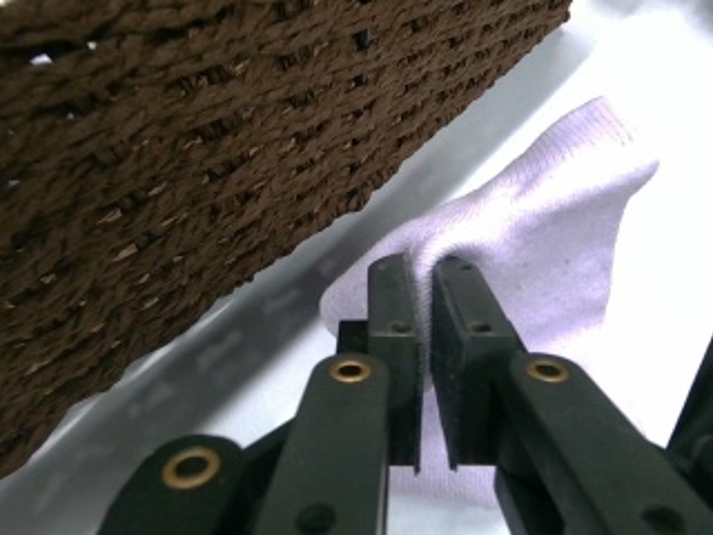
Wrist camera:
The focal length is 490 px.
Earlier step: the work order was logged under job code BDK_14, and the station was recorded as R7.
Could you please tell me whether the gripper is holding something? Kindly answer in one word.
Yes

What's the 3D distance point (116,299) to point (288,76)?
66mm

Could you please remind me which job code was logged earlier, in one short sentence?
The job code logged earlier was BDK_14.

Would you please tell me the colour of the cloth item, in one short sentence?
The cloth item is pale lavender.

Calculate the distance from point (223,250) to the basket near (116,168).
47mm

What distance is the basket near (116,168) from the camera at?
91mm

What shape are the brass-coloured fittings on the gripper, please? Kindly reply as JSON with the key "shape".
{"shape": "round"}

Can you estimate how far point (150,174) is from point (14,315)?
37mm

